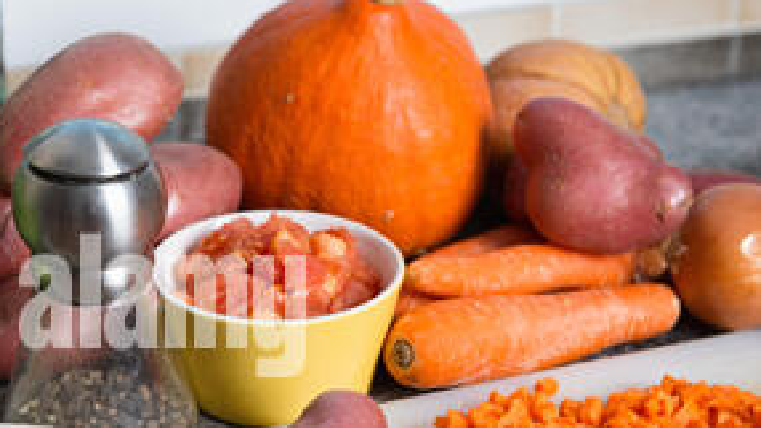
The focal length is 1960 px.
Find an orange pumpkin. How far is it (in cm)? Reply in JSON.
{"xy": [357, 110], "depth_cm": 90.7}
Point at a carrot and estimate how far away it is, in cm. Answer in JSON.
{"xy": [520, 333], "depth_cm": 88.8}
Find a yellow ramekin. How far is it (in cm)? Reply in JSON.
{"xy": [275, 346], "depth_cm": 82.9}
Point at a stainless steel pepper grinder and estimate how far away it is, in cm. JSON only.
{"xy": [94, 291], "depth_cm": 78.9}
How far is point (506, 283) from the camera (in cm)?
91.1
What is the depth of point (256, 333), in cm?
82.6
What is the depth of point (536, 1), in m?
1.18
